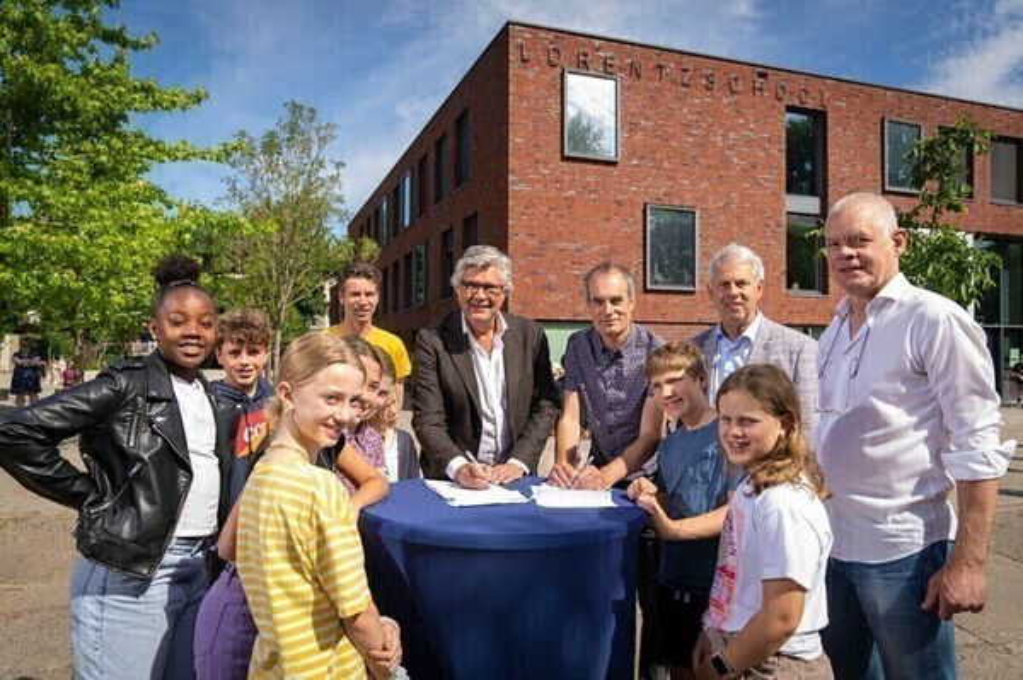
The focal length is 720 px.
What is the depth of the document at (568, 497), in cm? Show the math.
Edge pixels: (530, 497), (615, 502)
Actual size ≈ 32.6 cm
Size in the image = √((615 - 530)² + (502 - 497)²) = 85 px
Distance = focal length · actual size / size in the image = 720 · 32.6 / 85 = 276.1 cm
